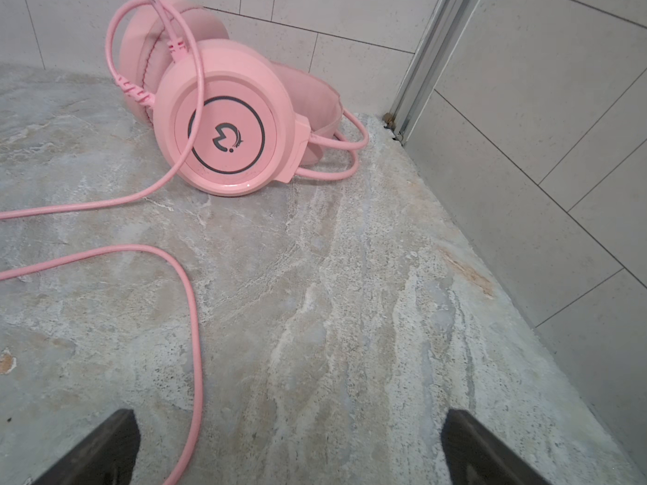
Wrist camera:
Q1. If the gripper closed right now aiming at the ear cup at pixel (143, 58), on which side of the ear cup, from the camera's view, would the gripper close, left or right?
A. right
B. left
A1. A.

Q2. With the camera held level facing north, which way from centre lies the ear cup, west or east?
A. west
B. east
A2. A.

